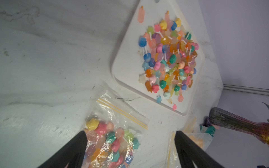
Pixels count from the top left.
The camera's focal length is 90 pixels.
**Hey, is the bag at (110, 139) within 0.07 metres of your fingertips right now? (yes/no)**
no

